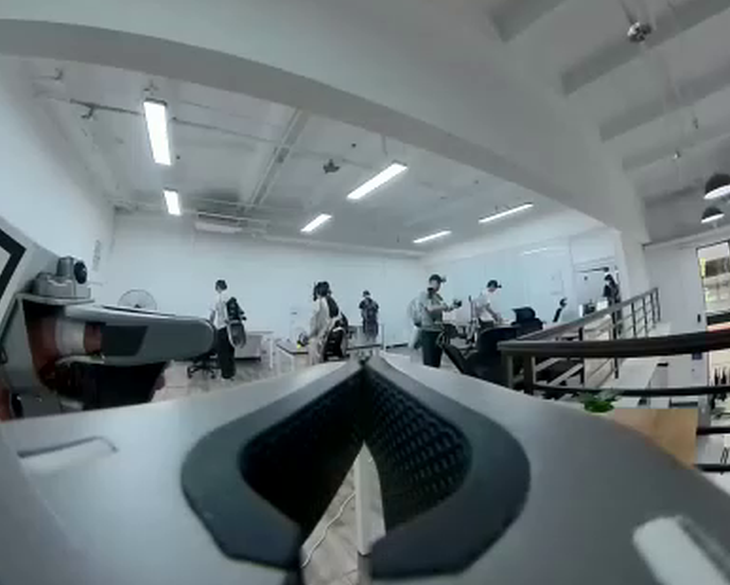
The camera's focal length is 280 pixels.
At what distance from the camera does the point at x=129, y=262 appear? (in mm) 4758
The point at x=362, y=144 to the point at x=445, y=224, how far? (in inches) 119.7
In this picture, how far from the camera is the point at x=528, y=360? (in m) 1.419
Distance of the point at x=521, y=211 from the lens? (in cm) 517.8
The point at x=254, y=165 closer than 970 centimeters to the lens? yep
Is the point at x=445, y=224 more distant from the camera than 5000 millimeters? yep
